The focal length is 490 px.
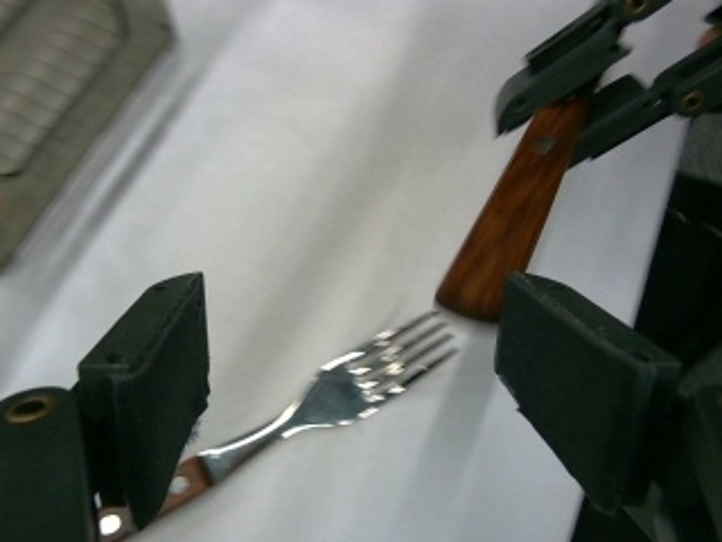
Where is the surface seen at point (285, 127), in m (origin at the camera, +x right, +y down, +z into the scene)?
(-0.037, -0.068, 0.232)

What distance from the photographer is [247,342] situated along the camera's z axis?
19.9cm

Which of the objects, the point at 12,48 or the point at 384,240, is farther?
the point at 384,240

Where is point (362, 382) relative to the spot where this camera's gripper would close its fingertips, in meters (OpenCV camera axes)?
(0.001, 0.038, 0.085)

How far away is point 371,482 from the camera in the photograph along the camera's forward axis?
18.9 cm

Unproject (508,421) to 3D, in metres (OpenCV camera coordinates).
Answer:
(0.059, 0.061, 0.203)

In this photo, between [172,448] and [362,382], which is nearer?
[172,448]

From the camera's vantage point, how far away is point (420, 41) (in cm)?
25.7

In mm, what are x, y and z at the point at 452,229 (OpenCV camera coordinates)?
(41, -19, 226)

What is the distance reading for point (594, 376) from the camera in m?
0.08

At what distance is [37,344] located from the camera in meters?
0.19

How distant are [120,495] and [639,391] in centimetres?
7.2

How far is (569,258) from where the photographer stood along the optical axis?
0.749 feet

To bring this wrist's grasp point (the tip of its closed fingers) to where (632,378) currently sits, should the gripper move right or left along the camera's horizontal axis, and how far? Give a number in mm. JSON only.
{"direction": "right", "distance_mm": 37}

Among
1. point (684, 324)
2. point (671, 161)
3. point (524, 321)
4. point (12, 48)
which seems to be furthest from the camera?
point (684, 324)

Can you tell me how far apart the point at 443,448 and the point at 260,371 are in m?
0.08

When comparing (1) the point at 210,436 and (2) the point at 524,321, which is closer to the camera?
(2) the point at 524,321

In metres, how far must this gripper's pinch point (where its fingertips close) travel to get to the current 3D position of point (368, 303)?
0.10

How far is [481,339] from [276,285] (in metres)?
0.09

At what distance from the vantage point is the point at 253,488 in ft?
0.60

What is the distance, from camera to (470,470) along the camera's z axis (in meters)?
0.20

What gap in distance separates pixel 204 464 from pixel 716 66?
20.5cm

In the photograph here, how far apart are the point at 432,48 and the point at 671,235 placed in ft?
0.59

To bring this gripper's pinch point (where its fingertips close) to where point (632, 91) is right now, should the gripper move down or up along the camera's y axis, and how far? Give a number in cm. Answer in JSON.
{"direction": "up", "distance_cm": 6.1}

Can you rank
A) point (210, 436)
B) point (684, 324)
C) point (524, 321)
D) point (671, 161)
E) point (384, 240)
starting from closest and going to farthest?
1. point (524, 321)
2. point (210, 436)
3. point (384, 240)
4. point (671, 161)
5. point (684, 324)

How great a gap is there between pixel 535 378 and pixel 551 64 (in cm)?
10.9

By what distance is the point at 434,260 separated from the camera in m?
0.22
